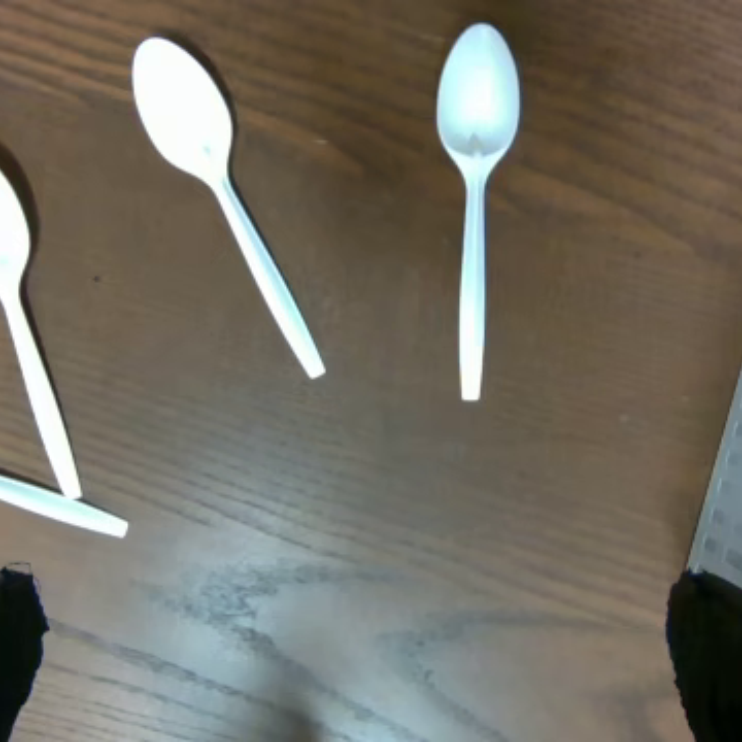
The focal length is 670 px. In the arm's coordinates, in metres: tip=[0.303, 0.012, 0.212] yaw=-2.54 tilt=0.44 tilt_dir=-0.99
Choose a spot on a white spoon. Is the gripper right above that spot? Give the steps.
White spoon: at (477, 83)
Where the gripper would land: (340, 437)
Error right in the image ≈ 0.058 m
Error up in the image ≈ 0.161 m
Image right, in the arm's axes = (cos(yaw), sin(yaw)) = (cos(-2.54), sin(-2.54)) = (-0.824, -0.566)
Image up, in the arm's axes = (-sin(yaw), cos(yaw)) = (0.566, -0.824)
Move = error right × image right + error up × image up = 0.058 × (-0.824, -0.566) + 0.161 × (0.566, -0.824) = (0.043, -0.165) m
Goal = tip + move = (0.303, 0.012) + (0.043, -0.165) = (0.346, -0.153) m
Length of the move = √(0.043² + (-0.165)²) = 0.171 m
Lined up (within 0.02 m)? 0.171 ≥ 0.02, so no
